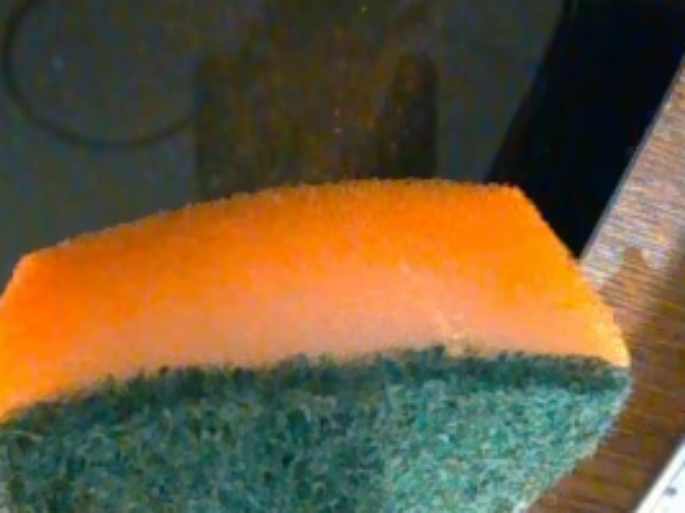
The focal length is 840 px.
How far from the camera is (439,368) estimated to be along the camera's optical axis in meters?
0.061

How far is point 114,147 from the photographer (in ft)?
0.583

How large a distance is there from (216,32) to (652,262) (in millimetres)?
108

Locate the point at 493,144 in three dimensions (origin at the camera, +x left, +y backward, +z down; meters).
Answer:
(-0.032, -0.180, -0.023)

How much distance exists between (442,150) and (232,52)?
0.048m

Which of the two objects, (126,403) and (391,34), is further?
(391,34)

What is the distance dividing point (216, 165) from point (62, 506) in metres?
0.121

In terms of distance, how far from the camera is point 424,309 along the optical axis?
6.3 cm

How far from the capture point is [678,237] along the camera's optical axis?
19.0cm

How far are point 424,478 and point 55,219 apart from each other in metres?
0.137

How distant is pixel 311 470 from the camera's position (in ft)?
0.215

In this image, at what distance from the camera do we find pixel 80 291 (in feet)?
0.217

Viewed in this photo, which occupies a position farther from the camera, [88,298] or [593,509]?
[593,509]

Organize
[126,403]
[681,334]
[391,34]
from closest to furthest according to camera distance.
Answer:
[126,403]
[391,34]
[681,334]

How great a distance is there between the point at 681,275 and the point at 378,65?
0.276ft

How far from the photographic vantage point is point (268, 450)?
2.51 inches

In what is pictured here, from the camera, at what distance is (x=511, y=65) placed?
0.573ft

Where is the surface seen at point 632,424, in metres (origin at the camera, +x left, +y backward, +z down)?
(-0.071, -0.205, 0.041)

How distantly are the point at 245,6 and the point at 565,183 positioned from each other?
0.072 metres

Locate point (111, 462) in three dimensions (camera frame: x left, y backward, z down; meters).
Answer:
(0.018, -0.063, 0.016)

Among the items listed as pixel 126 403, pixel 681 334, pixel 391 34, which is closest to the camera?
pixel 126 403

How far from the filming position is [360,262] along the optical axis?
6.5 centimetres

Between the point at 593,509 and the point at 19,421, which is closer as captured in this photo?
the point at 19,421
